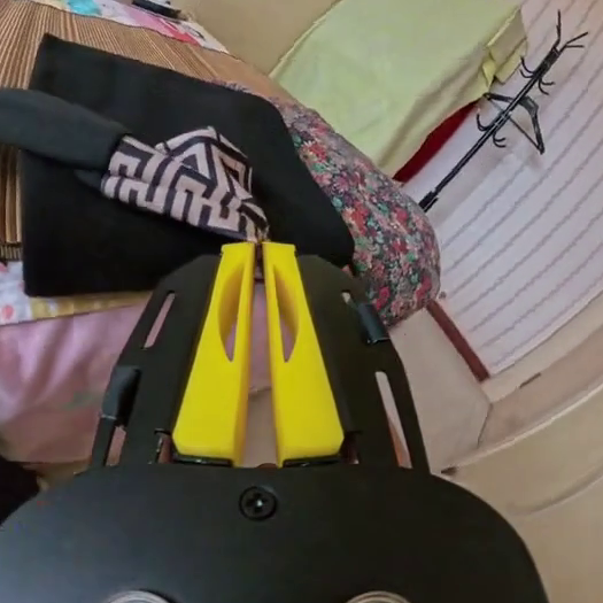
[request] From where this photo was taken, how far away is the spot at column 361, row 28? Give it in feet. Answer in JSON.
[reply] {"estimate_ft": 4.6}
[request] The spot at column 396, row 91 — depth? Give it in feet. Answer in JSON.
[reply] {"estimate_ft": 4.6}
[request] I wonder if the spot at column 347, row 417 is further away from the camera than the spot at column 352, row 5. Answer in JSON.
[reply] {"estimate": false}
